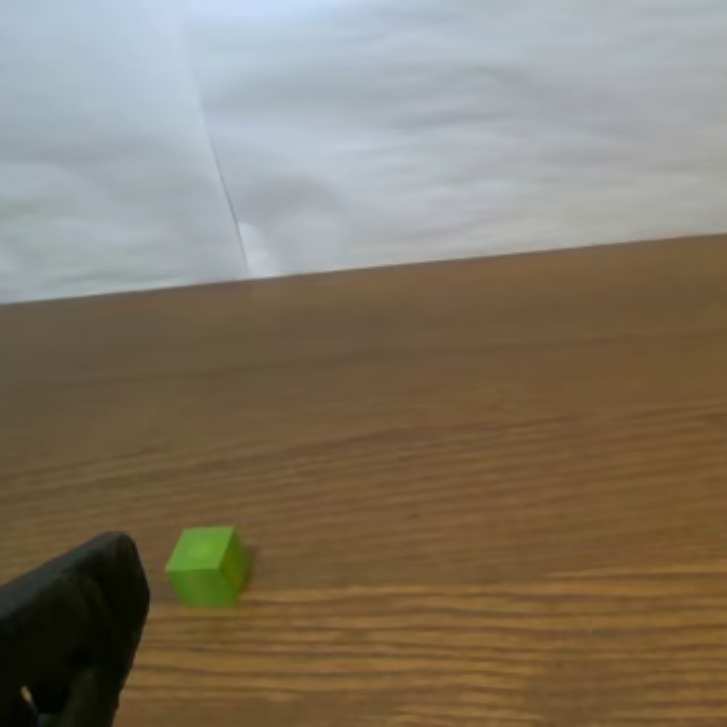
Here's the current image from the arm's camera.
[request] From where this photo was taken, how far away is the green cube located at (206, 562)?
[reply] ~12 inches.
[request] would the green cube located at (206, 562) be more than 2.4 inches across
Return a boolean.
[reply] False
